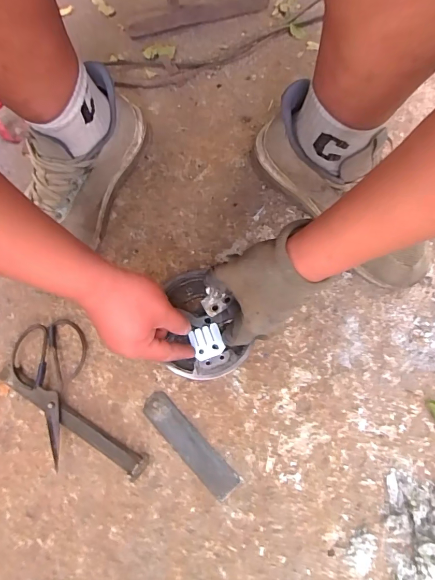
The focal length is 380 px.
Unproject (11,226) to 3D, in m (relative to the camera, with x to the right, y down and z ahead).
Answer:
(-0.164, -0.050, 0.299)

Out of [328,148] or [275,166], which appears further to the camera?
[275,166]

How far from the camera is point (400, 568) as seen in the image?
0.435m

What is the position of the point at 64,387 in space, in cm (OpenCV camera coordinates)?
(-20.2, 12.8, 49.7)

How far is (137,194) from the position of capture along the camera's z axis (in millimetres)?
583

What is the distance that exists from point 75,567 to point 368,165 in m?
0.589

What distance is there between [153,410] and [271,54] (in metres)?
0.616

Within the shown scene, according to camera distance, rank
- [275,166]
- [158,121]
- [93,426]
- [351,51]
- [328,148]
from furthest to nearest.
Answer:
[158,121] → [275,166] → [93,426] → [328,148] → [351,51]

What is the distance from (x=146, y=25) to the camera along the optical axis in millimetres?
660

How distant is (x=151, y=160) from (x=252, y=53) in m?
0.268

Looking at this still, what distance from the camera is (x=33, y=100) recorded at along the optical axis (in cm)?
37.5

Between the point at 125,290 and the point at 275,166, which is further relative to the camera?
the point at 275,166

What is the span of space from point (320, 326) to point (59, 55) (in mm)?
433

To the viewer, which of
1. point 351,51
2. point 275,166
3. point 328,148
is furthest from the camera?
point 275,166

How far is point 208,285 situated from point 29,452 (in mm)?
323

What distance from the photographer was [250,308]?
0.388 metres

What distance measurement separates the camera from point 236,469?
1.554 ft

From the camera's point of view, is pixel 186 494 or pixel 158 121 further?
pixel 158 121

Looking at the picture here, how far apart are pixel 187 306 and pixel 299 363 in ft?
0.564

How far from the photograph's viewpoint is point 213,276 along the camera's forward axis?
43.2 cm

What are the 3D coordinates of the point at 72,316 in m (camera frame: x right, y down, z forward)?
(-0.205, 0.037, 0.531)

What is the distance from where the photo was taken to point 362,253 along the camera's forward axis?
1.031ft

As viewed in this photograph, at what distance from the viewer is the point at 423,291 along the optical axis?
537mm
